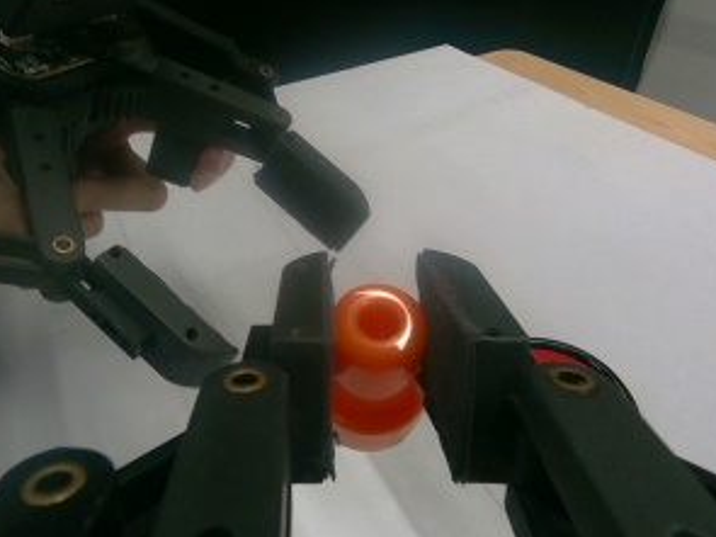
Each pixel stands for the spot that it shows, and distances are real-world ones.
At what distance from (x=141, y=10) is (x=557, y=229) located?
0.26 meters

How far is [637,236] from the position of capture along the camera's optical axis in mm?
323

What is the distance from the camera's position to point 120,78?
0.513ft

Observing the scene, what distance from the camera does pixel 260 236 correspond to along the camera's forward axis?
13.05 inches

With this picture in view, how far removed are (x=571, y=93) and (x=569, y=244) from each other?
26.2 centimetres

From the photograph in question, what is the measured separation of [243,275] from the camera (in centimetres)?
30.4

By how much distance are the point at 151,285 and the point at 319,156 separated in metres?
0.08

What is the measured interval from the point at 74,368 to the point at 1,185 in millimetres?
151

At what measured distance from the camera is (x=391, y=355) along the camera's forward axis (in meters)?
0.09

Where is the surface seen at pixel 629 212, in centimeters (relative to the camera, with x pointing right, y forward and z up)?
(17.1, 34.2, 3.5)

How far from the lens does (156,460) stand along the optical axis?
6.6cm

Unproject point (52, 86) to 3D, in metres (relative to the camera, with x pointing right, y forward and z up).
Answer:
(-0.083, 0.137, 0.049)

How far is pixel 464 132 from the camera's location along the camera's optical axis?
429mm

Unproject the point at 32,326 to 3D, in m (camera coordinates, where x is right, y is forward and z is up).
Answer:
(-0.177, 0.276, -0.032)

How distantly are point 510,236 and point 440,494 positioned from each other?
173mm

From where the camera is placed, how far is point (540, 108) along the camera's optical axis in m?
0.46

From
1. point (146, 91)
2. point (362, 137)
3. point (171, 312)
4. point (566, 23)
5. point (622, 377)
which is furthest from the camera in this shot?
point (566, 23)

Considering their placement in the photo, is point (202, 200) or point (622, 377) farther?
point (202, 200)

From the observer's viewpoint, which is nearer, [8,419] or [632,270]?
[8,419]

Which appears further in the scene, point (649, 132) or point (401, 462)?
point (649, 132)

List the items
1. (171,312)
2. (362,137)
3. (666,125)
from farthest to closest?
1. (666,125)
2. (362,137)
3. (171,312)

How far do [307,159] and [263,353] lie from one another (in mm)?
112

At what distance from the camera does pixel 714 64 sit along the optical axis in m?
1.40
